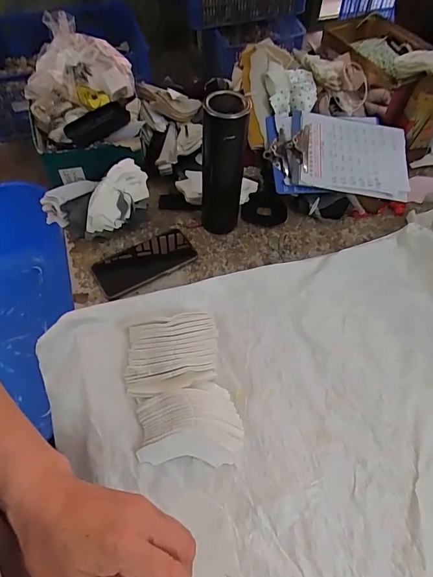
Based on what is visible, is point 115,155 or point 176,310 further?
point 115,155

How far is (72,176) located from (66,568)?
609mm

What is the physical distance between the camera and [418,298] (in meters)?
0.596

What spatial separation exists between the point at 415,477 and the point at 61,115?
2.583 feet

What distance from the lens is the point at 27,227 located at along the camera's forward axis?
881 mm

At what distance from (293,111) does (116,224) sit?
39.7cm

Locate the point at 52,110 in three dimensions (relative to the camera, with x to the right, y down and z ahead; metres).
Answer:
(-0.300, -0.325, 0.699)

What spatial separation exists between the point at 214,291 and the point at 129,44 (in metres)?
1.933

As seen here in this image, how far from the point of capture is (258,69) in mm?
711

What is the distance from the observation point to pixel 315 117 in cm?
71.4

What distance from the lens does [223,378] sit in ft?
1.728

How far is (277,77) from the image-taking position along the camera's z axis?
28.49 inches

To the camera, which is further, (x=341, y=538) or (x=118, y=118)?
(x=118, y=118)

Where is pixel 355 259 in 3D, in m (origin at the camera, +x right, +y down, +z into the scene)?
(0.231, -0.048, 0.637)

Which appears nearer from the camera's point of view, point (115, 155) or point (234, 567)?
point (234, 567)

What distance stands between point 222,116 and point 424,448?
0.497 m

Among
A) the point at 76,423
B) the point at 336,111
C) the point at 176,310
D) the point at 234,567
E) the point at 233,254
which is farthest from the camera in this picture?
the point at 336,111

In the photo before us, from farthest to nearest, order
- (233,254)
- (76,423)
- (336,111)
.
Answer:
1. (336,111)
2. (233,254)
3. (76,423)

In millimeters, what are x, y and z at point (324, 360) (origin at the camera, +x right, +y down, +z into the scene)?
(154, 103, 545)

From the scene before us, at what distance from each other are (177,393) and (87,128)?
494mm

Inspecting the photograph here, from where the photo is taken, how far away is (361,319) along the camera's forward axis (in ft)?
1.901

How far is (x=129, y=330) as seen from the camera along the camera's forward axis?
1.792 feet

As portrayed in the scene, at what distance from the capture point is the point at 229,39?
7.442 feet
